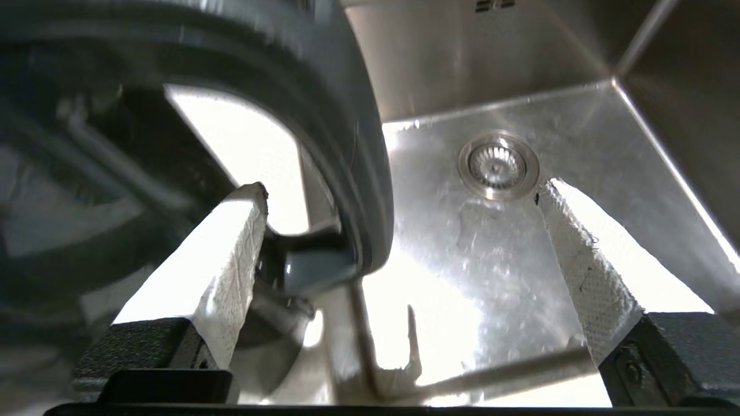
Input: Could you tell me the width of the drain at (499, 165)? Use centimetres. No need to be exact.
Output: 12 centimeters
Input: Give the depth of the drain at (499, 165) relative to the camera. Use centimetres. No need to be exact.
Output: 55 centimeters
